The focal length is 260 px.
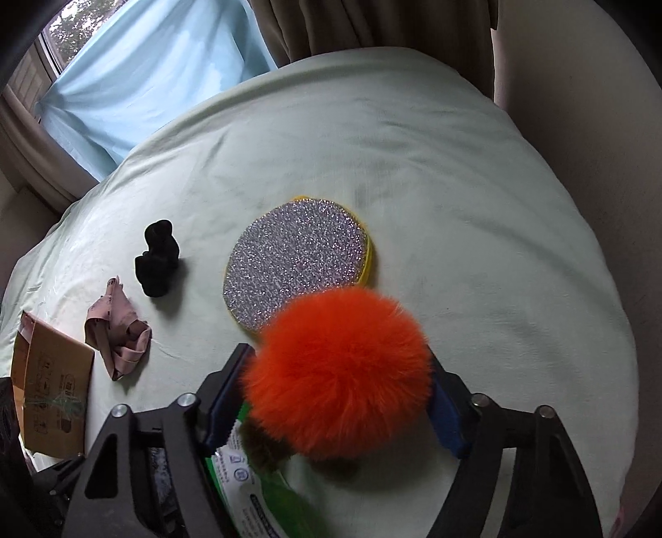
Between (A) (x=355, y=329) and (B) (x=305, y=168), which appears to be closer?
(A) (x=355, y=329)

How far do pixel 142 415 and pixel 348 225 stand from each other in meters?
0.15

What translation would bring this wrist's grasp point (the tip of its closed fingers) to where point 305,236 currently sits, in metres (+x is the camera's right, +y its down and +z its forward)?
(-0.018, -0.065, 0.031)

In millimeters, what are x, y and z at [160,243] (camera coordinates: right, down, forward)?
(-146, -32, 182)

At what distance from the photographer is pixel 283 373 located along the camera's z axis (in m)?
0.08

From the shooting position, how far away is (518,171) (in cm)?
15.1

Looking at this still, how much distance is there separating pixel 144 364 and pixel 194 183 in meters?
0.23

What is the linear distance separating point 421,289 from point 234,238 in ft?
0.49

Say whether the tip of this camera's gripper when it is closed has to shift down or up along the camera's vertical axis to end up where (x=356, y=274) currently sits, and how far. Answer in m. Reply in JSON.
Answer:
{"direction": "up", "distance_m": 0.040}

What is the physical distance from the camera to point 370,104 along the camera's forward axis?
0.25 meters

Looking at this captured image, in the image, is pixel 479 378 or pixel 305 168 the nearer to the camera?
pixel 479 378

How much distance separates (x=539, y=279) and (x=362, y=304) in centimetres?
11.5

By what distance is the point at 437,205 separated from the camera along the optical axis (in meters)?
0.16

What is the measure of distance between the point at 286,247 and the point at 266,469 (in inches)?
4.98

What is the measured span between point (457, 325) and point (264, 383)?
0.316 feet

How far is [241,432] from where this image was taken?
0.09 meters

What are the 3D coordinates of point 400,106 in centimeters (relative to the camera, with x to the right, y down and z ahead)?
(8.0, -20.0, 23.4)

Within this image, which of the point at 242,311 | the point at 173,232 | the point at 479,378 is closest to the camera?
the point at 479,378

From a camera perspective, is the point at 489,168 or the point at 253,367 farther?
the point at 489,168

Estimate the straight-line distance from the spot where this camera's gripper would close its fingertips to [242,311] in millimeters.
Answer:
60

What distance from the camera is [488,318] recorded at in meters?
0.11

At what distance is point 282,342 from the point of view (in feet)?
0.27

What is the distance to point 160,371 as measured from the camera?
15.8 cm

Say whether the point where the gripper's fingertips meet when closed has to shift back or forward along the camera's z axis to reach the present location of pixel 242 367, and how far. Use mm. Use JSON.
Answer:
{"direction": "back", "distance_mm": 37}

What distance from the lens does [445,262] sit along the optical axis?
0.448ft

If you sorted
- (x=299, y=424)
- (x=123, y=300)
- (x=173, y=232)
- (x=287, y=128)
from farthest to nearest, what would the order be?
(x=287, y=128), (x=173, y=232), (x=123, y=300), (x=299, y=424)

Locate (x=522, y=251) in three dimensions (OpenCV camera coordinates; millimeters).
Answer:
(117, -18, 123)
